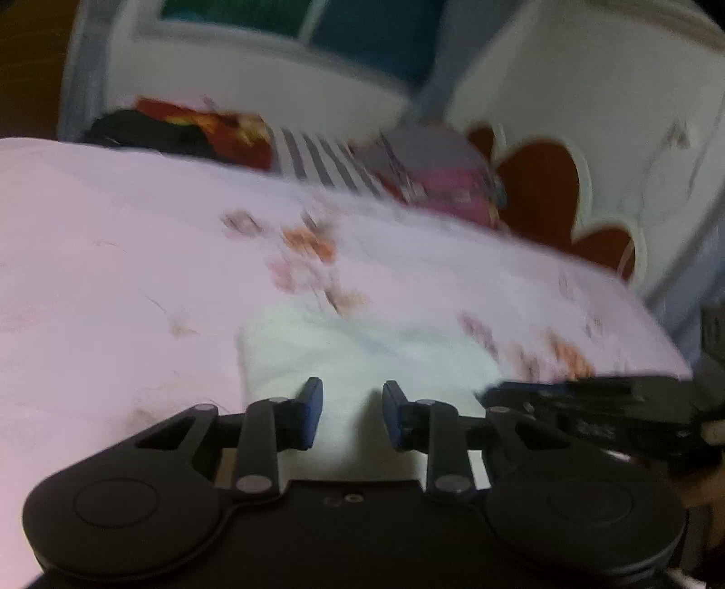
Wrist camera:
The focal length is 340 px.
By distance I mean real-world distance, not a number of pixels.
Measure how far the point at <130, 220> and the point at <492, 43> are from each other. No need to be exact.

2.12 meters

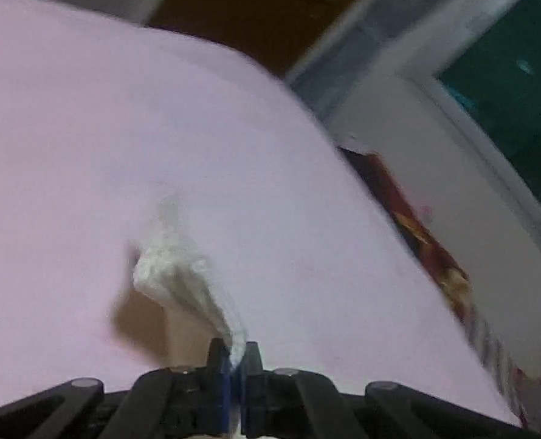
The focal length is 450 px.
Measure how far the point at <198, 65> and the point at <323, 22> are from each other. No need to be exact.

1.54 meters

